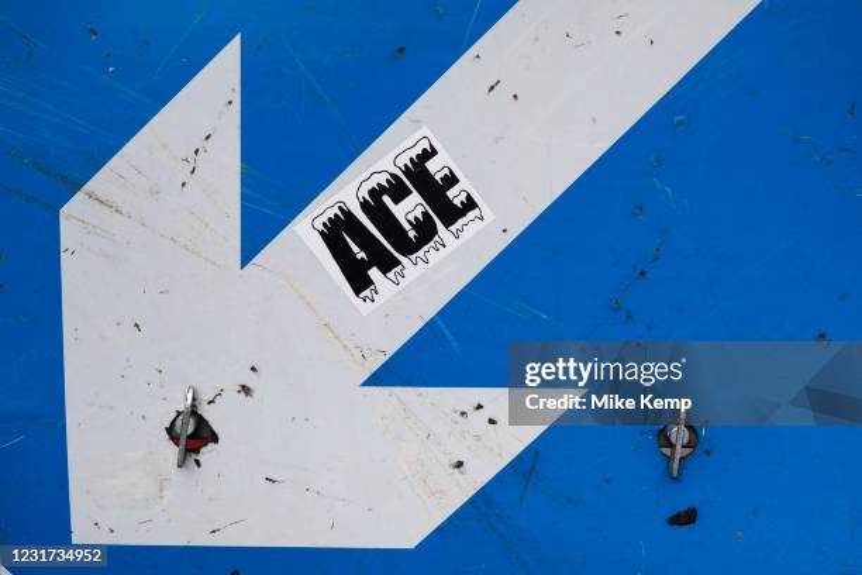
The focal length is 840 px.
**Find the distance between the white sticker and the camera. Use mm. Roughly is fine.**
512

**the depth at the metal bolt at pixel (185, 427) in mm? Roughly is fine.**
515

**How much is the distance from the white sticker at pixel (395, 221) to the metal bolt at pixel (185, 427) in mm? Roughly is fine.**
181

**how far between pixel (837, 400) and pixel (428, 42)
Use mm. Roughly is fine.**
328

